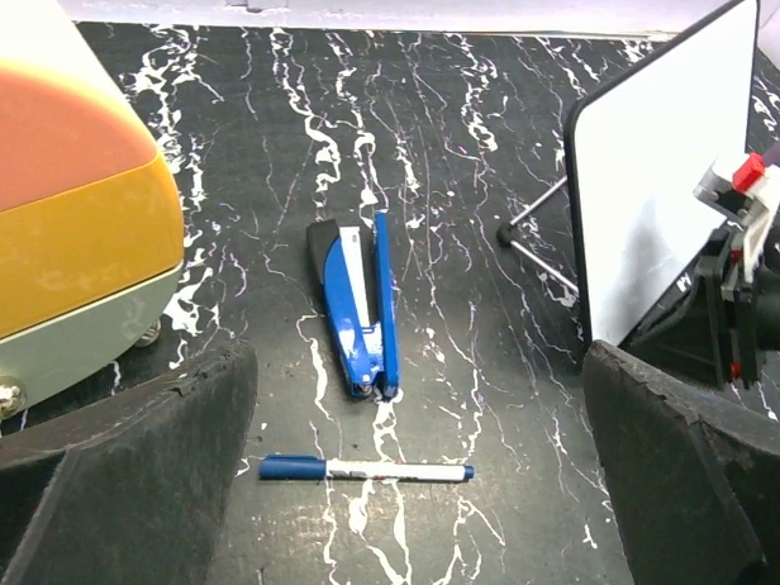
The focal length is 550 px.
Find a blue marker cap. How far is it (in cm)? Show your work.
Pixel: (281, 465)
Edge pixels: (258, 467), (326, 467)
Apparent size = 326 - 258 = 68 px
Real size ≈ 4.2 cm
Depth = focal length · real size / apparent size = 550 · 4.2 / 68 = 34.0 cm
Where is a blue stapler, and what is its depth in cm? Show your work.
Pixel: (348, 255)
Edge pixels: (327, 313), (392, 305)
Apparent size = √((392 - 327)² + (313 - 305)²) = 65 px
Real size ≈ 4.7 cm
Depth = focal length · real size / apparent size = 550 · 4.7 / 65 = 39.8 cm
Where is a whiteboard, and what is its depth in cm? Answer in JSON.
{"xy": [651, 129], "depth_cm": 38.5}
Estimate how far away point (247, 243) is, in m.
0.440
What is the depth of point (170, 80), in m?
0.522
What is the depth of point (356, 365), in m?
0.376
